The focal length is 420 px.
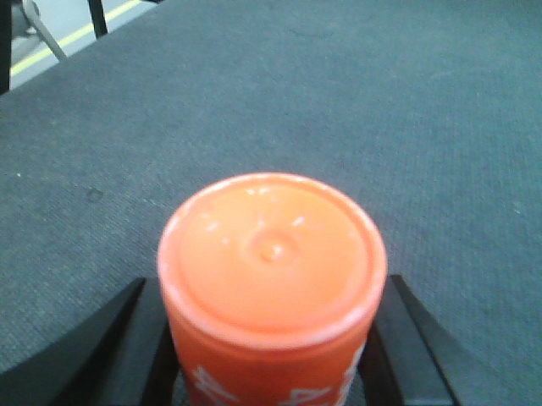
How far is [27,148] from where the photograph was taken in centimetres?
21.4

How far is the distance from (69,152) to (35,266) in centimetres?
7.0

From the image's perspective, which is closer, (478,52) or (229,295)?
(229,295)

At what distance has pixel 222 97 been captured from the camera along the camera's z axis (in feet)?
0.85

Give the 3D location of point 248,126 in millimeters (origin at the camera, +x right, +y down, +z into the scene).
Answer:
(-8, -33, 237)

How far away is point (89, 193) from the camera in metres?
0.19

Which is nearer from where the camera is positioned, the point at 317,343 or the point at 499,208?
the point at 317,343

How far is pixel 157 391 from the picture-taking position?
0.08 m

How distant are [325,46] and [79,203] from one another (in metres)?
0.22

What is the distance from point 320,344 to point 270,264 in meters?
0.02

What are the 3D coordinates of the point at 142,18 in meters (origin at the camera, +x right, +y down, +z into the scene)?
(-0.096, -0.134, 0.340)

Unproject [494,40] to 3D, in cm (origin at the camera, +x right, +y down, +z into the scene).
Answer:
(18.9, -11.8, 34.4)

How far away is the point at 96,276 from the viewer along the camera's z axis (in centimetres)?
16.0

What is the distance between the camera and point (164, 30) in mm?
323

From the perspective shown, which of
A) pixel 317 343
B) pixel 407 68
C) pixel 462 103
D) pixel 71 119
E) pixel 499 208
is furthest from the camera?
pixel 407 68

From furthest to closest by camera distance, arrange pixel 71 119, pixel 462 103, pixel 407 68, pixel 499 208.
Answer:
pixel 407 68 > pixel 462 103 > pixel 71 119 > pixel 499 208

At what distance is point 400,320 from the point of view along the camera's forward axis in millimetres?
86

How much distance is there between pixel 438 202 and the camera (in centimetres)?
20.2

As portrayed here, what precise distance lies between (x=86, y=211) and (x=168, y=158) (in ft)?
0.16

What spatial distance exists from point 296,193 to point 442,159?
16.0cm

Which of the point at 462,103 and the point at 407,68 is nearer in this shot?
the point at 462,103

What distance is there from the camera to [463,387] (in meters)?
0.07

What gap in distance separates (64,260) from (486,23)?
381 millimetres
